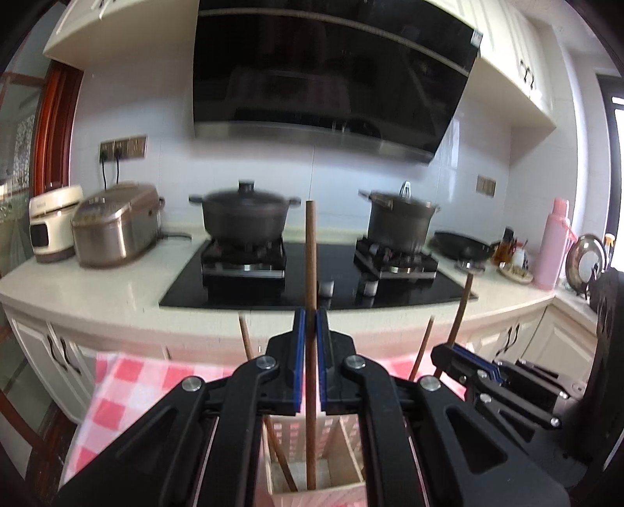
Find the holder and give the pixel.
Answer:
(320, 495)

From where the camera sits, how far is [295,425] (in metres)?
0.189

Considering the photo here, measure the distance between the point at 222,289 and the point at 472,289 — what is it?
70.1cm

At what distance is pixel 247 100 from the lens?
605mm

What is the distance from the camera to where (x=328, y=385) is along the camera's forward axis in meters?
0.070

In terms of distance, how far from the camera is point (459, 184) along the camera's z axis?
0.999m

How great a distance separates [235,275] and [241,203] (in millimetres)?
171

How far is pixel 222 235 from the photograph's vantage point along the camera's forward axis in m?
0.547

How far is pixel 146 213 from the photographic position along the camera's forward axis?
1.936 feet

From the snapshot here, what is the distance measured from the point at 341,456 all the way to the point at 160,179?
98.3 cm

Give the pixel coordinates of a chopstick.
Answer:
(311,273)

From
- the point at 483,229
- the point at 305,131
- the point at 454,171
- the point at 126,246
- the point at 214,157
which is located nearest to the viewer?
the point at 126,246

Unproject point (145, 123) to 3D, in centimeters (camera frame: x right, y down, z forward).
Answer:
(-64.8, -52.3, 66.8)

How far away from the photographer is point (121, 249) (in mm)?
503

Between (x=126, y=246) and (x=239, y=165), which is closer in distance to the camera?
(x=126, y=246)

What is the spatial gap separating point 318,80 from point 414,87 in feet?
1.047

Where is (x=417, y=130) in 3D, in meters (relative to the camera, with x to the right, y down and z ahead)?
(0.384, -0.457, 0.725)

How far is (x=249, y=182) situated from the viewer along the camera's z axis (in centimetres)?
58.1

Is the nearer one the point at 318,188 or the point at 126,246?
the point at 126,246
